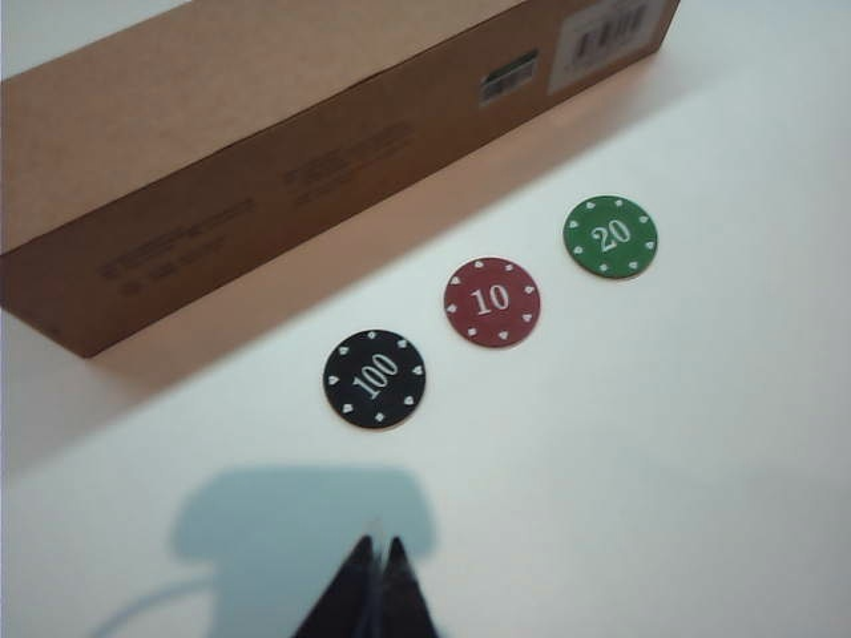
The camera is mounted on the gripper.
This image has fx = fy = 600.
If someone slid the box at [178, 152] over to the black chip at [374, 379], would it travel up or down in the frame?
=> down
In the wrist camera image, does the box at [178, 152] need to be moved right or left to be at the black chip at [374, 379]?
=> right
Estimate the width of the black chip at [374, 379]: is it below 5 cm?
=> yep
